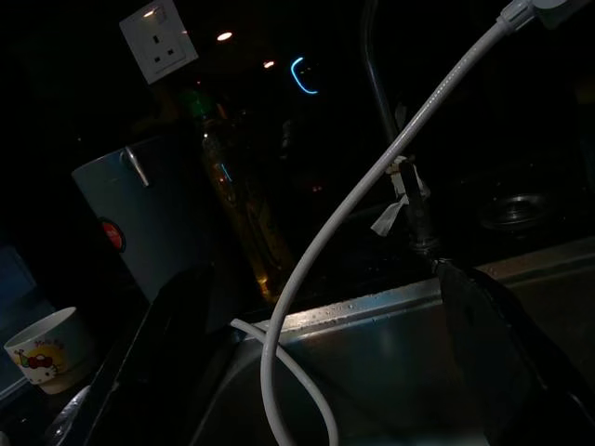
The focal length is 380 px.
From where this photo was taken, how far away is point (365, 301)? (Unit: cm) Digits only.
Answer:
43.4
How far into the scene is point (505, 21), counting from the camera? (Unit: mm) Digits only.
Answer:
293
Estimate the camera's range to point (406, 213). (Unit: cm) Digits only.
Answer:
42.7
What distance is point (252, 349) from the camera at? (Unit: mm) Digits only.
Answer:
454
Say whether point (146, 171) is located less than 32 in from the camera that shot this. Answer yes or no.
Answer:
yes
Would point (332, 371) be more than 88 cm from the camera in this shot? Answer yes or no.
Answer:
no
